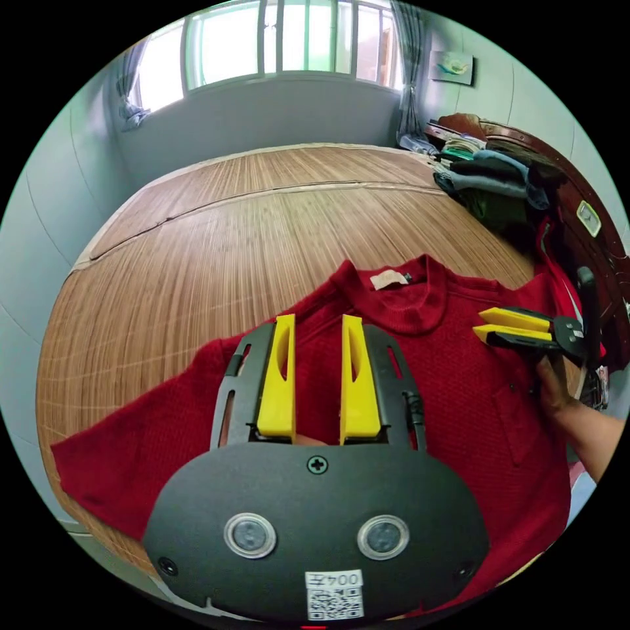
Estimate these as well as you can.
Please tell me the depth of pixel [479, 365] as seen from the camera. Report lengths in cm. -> about 19.3 cm
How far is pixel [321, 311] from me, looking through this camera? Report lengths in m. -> about 0.215 m
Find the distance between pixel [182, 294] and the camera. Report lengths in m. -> about 0.237 m
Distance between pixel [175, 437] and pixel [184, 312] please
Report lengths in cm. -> about 16.4 cm
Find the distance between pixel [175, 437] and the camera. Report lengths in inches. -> about 5.4 in
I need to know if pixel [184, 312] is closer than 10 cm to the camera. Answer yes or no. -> no
